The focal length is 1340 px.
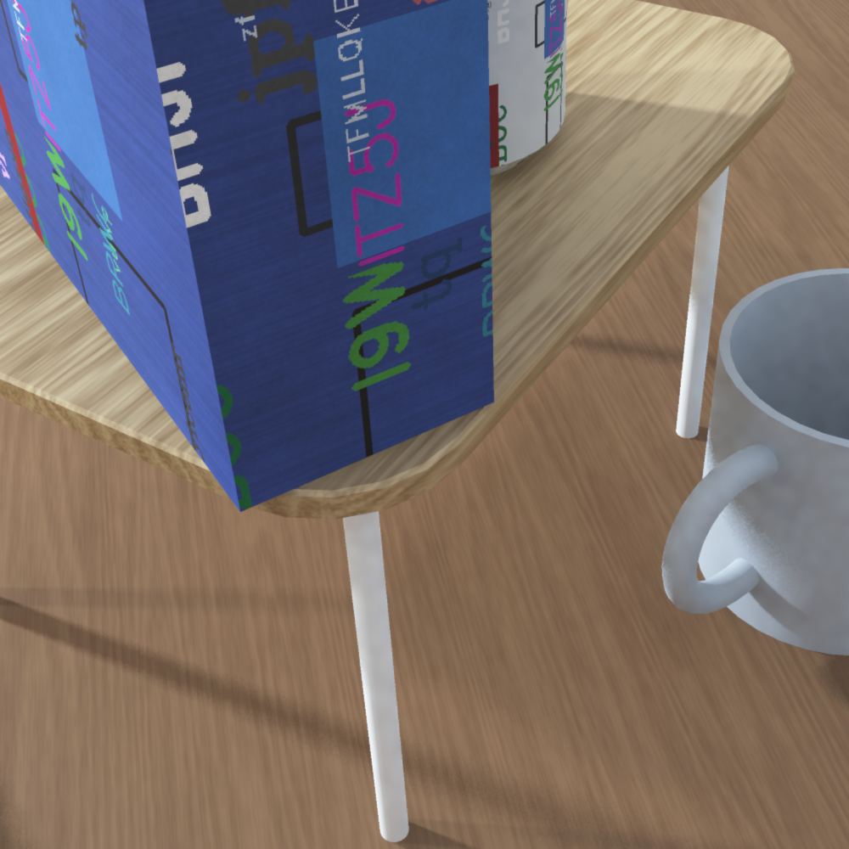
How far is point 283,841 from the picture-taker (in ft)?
1.229

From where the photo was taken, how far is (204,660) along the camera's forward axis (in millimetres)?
425

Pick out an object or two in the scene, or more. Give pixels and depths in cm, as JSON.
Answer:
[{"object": "mug", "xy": [785, 467], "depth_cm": 37.9}]

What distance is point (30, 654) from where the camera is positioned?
0.431 meters

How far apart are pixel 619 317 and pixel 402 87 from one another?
0.339 m

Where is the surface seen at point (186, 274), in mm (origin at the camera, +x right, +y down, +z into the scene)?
(-41, -26, 229)

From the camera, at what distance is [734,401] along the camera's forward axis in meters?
0.388

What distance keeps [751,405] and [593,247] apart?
83 mm

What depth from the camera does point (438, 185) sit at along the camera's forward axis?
24.1cm

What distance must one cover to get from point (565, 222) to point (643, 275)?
24.8 centimetres

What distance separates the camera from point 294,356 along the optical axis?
9.66 inches

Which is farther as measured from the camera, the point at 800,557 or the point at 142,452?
the point at 800,557

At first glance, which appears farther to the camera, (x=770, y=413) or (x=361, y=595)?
(x=770, y=413)

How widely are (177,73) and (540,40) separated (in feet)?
0.496

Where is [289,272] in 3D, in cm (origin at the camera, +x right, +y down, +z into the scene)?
(-2.4, -2.7, 23.4)

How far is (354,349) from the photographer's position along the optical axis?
9.94 inches

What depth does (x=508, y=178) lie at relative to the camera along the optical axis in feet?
1.156

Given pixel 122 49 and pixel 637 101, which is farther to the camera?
pixel 637 101
